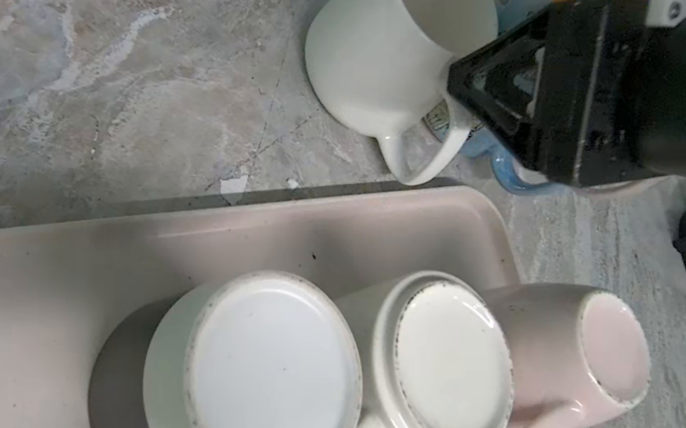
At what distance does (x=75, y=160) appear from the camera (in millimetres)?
266

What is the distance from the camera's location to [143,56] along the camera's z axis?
12.06 inches

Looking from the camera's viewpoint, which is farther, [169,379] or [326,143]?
[326,143]

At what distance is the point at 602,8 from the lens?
213 millimetres

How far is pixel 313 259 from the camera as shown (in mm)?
328

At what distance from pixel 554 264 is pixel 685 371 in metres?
0.160

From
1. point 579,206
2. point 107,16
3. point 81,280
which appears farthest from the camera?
point 579,206

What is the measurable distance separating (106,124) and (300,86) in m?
0.134

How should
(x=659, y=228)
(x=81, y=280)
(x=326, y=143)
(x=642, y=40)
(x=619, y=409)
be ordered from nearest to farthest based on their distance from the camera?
(x=642, y=40) → (x=81, y=280) → (x=619, y=409) → (x=326, y=143) → (x=659, y=228)

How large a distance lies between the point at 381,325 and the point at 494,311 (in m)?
0.089

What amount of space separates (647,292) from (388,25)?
13.72 inches

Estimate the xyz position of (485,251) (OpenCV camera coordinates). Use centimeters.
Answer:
(9.7, 2.6, 41.2)

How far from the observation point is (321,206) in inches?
13.15

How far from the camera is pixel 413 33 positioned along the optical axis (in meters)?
0.306

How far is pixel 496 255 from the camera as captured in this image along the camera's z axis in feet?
1.361

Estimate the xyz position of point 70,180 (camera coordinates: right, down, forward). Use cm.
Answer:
(-13.8, -1.5, 26.1)

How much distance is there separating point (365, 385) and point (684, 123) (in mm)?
149

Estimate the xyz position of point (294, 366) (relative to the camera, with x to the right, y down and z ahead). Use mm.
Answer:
(-18, 49, 186)

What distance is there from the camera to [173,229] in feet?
0.917

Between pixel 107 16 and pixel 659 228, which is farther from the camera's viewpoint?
pixel 659 228

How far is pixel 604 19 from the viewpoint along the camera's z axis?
214 mm

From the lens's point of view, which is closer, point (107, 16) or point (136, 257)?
point (136, 257)

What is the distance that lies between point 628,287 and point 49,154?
1.510 ft
